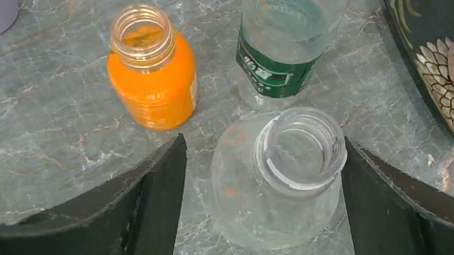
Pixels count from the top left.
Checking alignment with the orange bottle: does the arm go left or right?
left
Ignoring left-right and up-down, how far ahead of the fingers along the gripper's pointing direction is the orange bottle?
~93 millimeters
